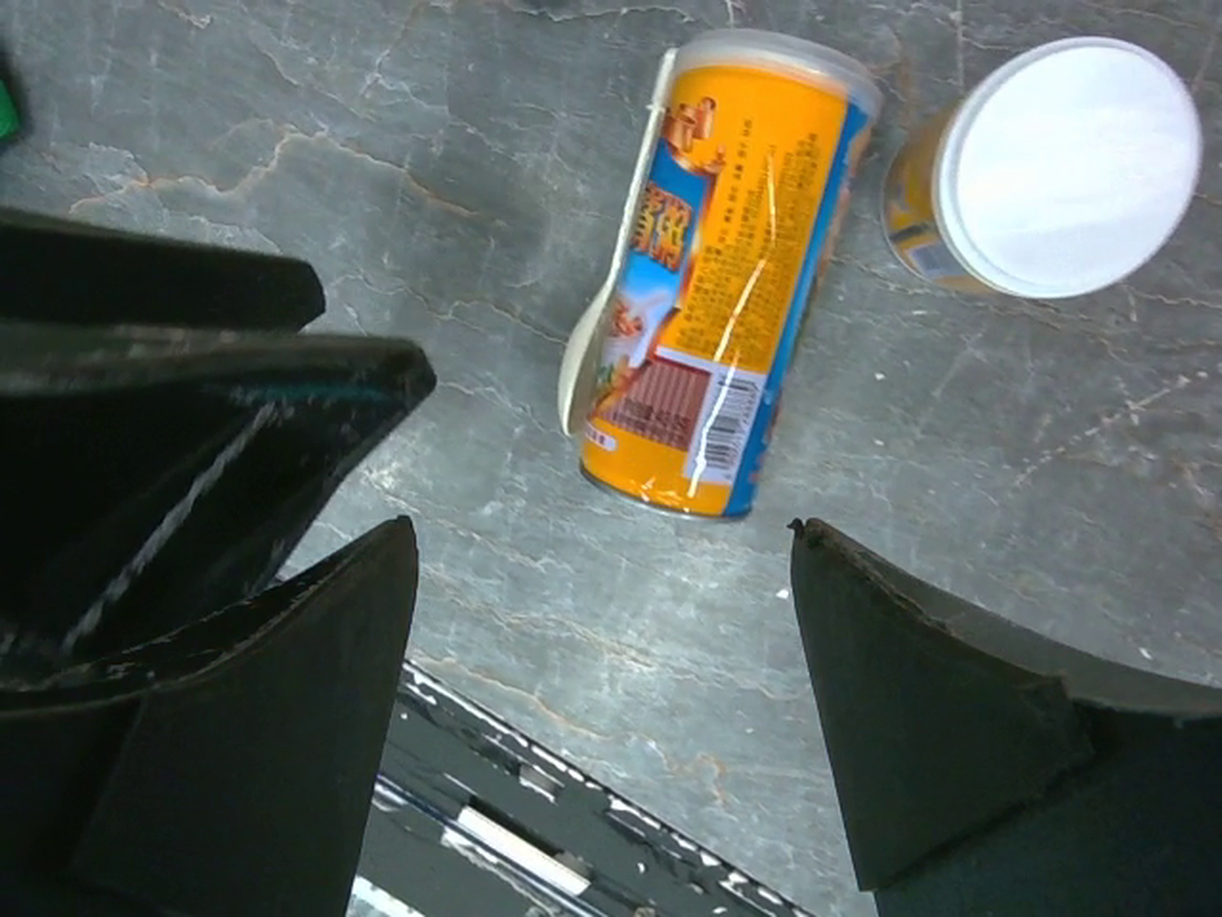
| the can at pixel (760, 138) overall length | 140 millimetres |
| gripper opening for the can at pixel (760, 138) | 58 millimetres |
